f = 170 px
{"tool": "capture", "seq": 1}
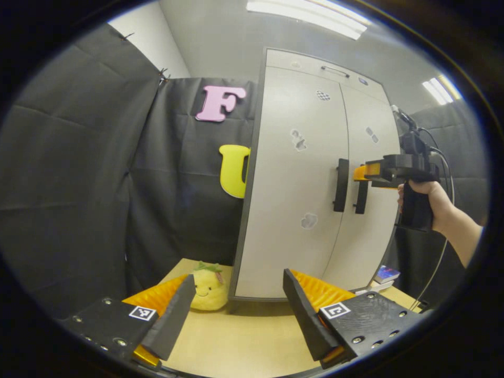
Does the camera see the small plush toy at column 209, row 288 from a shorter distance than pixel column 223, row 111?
Yes.
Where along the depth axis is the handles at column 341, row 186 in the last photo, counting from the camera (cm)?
It's 38.3 cm away.
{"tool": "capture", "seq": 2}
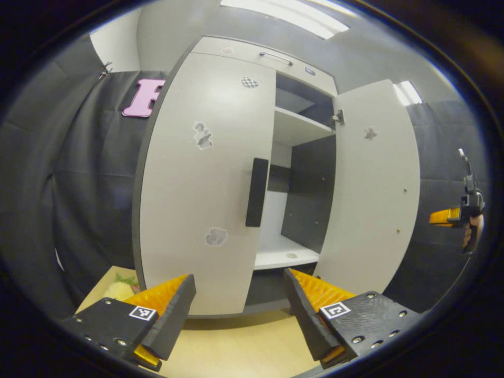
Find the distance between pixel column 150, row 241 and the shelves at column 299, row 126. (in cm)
They're about 52.4 cm apart.
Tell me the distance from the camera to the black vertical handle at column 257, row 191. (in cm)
About 32.4 cm.
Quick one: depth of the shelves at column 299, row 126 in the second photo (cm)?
46.9 cm.
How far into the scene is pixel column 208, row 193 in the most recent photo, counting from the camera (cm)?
Pixel column 208, row 193 in the most recent photo sits about 32.3 cm away.
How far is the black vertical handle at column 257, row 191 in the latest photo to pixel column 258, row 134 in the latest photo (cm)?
Roughly 14.6 cm.
